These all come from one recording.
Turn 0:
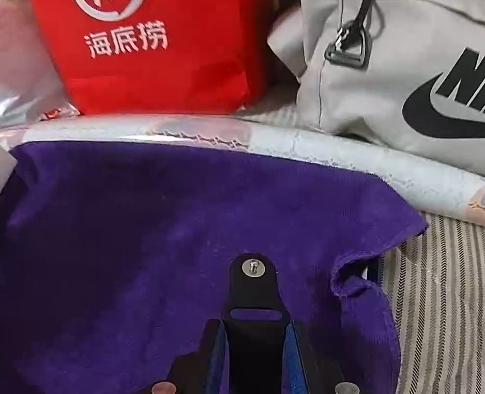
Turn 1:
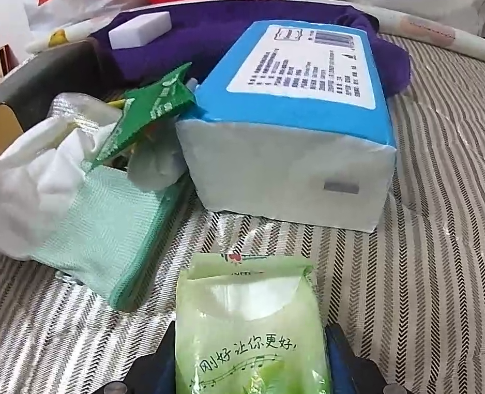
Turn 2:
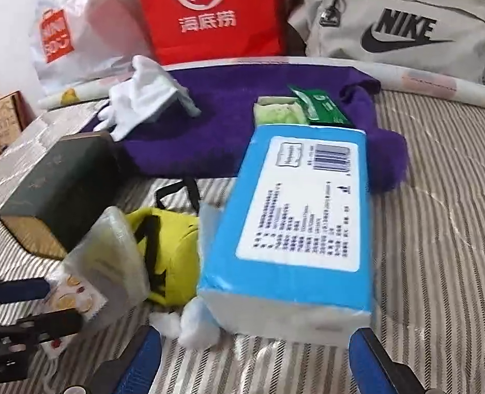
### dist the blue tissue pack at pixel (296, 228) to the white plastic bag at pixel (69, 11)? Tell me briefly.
Approximately 555mm.

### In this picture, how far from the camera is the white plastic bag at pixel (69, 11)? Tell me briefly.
Maybe 434mm.

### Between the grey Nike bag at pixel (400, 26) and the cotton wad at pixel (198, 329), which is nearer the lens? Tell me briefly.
The cotton wad is in front.

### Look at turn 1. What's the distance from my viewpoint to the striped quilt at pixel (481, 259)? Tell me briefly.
Somewhere near 135mm.

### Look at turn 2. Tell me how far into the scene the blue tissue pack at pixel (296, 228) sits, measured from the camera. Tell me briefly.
About 173mm from the camera.

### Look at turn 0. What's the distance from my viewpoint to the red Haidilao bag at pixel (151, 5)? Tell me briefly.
231mm from the camera.

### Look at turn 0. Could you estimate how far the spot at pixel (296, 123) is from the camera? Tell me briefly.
297mm from the camera.

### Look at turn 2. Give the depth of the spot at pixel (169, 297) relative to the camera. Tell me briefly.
About 201mm.

